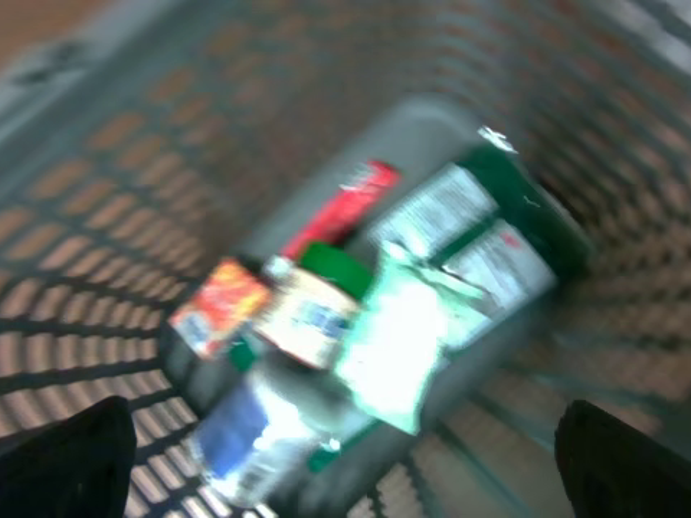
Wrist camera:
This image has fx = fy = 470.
> Using the wrist camera's axes, express the position of the red bar wrapper @ (362, 192) relative to the green packet @ (419, 302) as left/right, up/down and forward/back distances.
Options: left 1.8 inches / up 3.8 inches / forward 2.0 inches | right 1.8 inches / down 3.8 inches / forward 2.0 inches | left 1.8 inches / down 3.8 inches / forward 2.0 inches | right 1.8 inches / up 3.8 inches / forward 2.0 inches
left 1.8 inches / up 3.8 inches / forward 2.0 inches
> In the image, to move the green packet to the grey basket @ (137, 158), is the direction down or up?
Options: up | down
up
> The grey basket @ (137, 158) is fixed in place; which horizontal direction should the green packet be shifted to reach it?
Options: left | right
left
> Okay, so there's the green packet. Is the grey basket @ (137, 158) closer to the camera than that, or farther?
Options: closer | farther
closer
